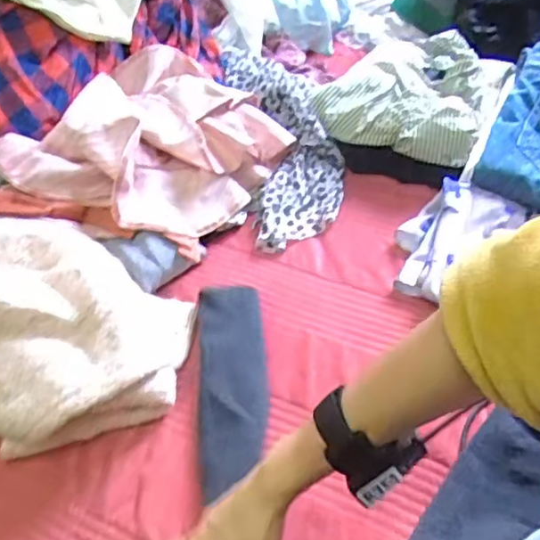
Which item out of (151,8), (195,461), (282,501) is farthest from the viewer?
(151,8)

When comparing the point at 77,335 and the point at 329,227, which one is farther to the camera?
the point at 329,227

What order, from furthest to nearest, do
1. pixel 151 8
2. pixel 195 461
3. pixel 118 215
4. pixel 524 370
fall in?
pixel 151 8 > pixel 118 215 > pixel 195 461 > pixel 524 370

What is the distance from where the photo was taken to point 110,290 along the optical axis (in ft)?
2.38

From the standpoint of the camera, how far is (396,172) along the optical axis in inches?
36.76

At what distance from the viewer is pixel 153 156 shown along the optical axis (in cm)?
88.5

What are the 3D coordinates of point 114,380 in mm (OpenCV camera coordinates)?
(-157, 111, 664)

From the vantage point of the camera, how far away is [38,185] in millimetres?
840

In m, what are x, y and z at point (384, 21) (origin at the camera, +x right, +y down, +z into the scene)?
(0.233, -0.506, 1.240)

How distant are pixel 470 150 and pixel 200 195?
40.5cm

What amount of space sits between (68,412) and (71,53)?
0.55 metres

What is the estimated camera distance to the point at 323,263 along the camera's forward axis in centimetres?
85.3

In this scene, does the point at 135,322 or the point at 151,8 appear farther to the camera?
the point at 151,8

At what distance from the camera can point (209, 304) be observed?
2.537 feet

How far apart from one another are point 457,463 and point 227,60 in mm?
719

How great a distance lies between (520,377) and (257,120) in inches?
26.04

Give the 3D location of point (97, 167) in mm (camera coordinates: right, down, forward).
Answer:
(-228, -136, 843)

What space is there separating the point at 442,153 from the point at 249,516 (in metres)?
0.59

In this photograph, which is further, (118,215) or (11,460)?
(118,215)

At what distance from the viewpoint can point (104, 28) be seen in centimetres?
98.9

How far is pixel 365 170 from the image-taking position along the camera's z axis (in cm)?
95.1

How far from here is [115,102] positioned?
91.1 centimetres

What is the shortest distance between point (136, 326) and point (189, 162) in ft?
0.91
